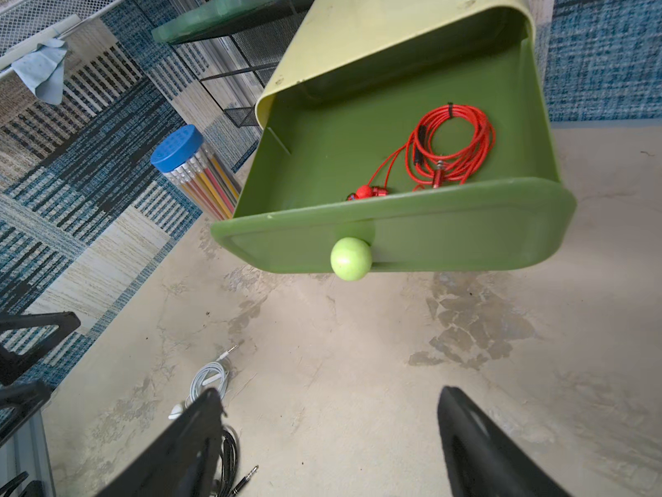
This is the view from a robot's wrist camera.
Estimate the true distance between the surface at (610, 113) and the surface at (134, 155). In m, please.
roughly 0.819 m
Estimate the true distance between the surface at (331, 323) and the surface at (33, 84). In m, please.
roughly 0.525 m
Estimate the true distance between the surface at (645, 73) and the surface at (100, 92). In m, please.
roughly 0.840 m
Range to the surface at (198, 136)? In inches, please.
That's 13.7 in.
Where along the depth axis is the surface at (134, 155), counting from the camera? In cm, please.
59.7 cm or so.
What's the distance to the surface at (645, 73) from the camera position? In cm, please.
That's 31.6 cm.
